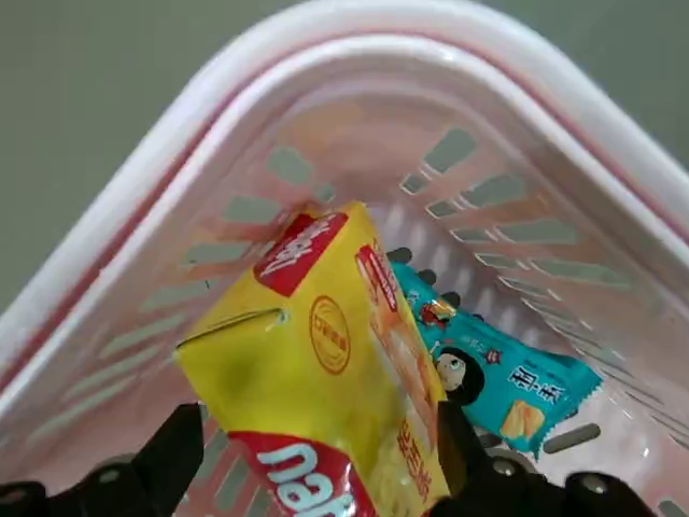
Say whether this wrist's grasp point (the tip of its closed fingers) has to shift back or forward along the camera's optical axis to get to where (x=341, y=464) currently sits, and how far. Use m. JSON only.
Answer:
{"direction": "back", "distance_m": 0.045}

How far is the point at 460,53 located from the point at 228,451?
208mm

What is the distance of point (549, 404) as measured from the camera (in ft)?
0.633

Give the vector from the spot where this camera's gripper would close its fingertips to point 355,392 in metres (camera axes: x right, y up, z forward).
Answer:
(0.011, 0.017, -0.036)

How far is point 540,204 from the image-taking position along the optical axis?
0.100 metres

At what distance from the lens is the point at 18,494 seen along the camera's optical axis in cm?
9.4

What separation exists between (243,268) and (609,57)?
0.216 metres

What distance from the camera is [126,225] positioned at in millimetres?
81

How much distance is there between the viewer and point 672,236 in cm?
7.7

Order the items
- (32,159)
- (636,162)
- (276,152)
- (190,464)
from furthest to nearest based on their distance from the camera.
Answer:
(32,159)
(190,464)
(276,152)
(636,162)

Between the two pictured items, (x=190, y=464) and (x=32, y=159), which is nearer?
(x=190, y=464)

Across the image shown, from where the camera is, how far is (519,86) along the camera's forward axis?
0.075 metres

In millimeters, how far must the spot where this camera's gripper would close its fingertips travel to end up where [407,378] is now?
34

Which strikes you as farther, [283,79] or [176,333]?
[176,333]

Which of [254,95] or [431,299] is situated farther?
[431,299]

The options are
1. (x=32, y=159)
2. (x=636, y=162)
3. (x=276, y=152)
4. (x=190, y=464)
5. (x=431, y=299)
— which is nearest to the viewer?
(x=636, y=162)

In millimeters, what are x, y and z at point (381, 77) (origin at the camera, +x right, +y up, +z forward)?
(7, 37, 84)

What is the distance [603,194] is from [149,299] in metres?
0.106

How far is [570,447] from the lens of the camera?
0.236 m

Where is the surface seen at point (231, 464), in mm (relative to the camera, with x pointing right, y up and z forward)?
(-56, -101, 206)

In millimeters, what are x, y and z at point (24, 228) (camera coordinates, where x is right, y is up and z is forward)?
(-189, 18, 243)

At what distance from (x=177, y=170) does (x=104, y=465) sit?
0.079m

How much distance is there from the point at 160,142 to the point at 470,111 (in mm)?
62

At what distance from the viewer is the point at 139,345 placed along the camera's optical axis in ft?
0.426

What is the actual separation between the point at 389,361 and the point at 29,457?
111 mm

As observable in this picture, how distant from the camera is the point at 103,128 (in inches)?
9.23

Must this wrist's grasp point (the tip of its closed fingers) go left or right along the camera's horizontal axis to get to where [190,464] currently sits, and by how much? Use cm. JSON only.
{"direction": "left", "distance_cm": 4.1}
